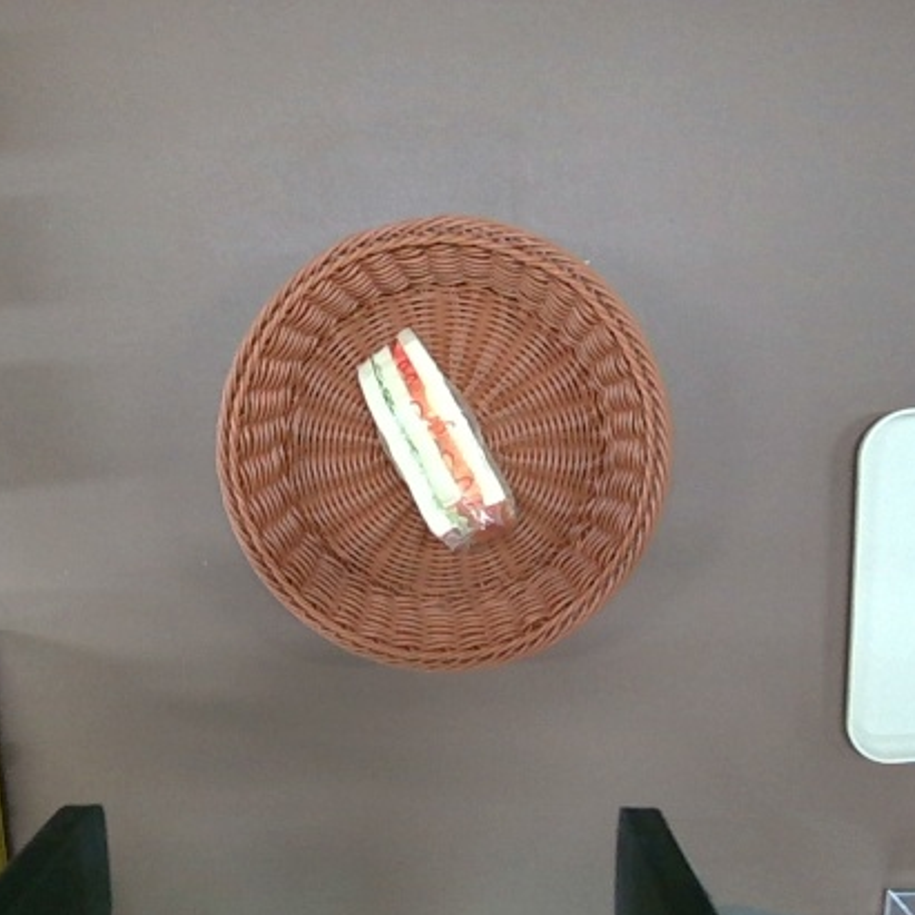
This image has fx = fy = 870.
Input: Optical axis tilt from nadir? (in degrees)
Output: 6
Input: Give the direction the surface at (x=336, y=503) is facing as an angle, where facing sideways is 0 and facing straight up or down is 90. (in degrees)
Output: 88
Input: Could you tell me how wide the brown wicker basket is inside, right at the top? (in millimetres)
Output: 275
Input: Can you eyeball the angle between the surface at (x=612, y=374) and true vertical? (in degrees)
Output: 27
